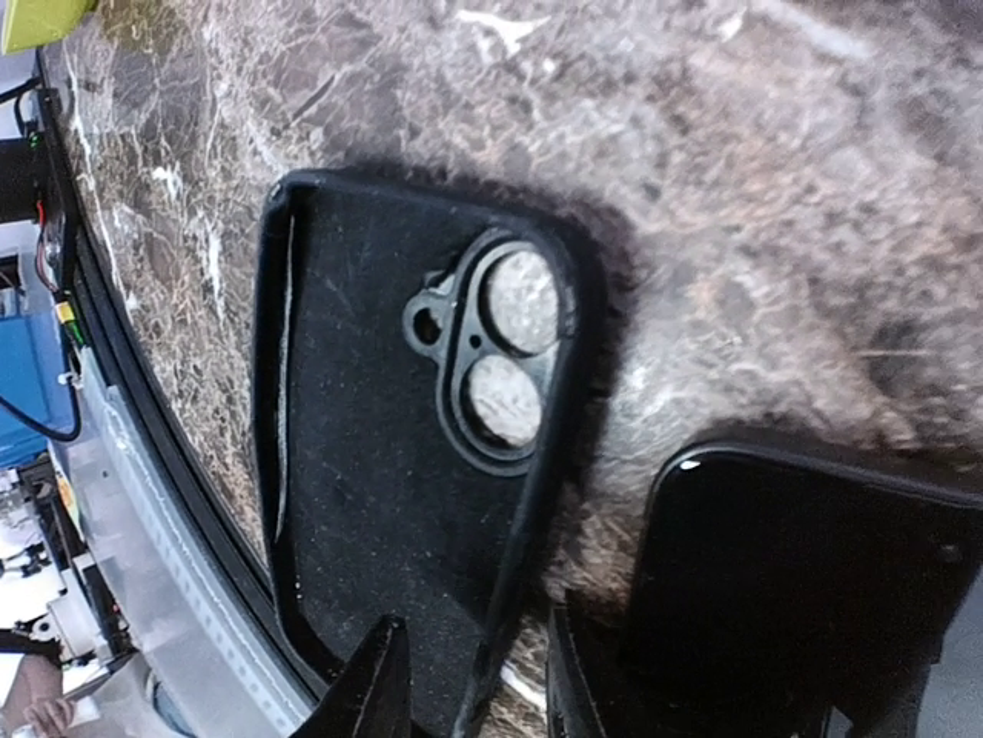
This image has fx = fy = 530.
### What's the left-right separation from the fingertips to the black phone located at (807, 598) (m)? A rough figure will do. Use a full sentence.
The lateral offset of the black phone located at (807, 598) from the gripper fingertips is 0.05m to the right.

